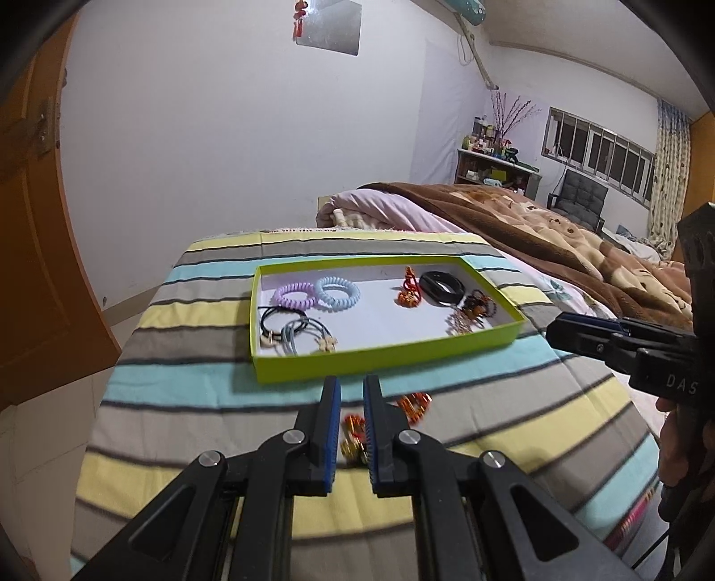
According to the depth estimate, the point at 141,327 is 0.246m from the camera.
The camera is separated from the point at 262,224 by 1.301m.
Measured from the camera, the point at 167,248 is 1.007m away.
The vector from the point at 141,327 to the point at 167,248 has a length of 1.015m.
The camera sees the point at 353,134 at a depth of 1.340m.
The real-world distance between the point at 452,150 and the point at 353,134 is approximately 1.184m.
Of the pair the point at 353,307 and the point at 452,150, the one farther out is the point at 452,150.
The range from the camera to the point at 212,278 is 0.338m.
